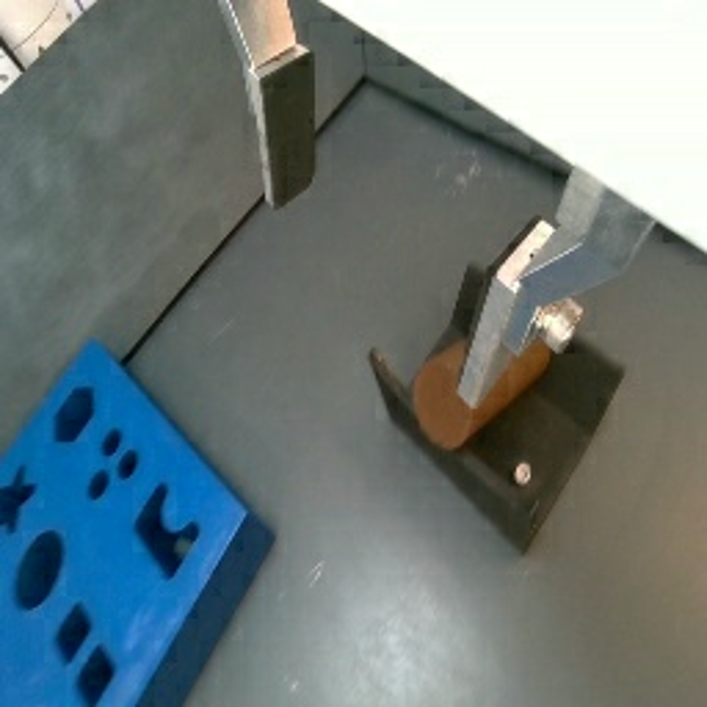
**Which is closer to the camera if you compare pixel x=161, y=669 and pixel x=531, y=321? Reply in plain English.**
When pixel x=161, y=669 and pixel x=531, y=321 are compared by distance to the camera, the closer is pixel x=531, y=321.

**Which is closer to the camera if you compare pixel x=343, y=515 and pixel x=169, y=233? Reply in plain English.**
When pixel x=343, y=515 and pixel x=169, y=233 are compared by distance to the camera, the closer is pixel x=343, y=515.

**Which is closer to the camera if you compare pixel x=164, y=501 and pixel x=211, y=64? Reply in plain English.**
When pixel x=164, y=501 and pixel x=211, y=64 are compared by distance to the camera, the closer is pixel x=164, y=501.

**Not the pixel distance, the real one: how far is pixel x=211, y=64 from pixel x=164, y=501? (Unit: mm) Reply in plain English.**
Measured point to point, pixel x=211, y=64 and pixel x=164, y=501 are 339 mm apart.

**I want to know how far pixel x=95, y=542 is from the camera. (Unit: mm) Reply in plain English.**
Looking through the camera, pixel x=95, y=542 is about 316 mm away.

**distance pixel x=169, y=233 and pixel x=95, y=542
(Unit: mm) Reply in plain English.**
The distance separating pixel x=169, y=233 and pixel x=95, y=542 is roughly 243 mm.

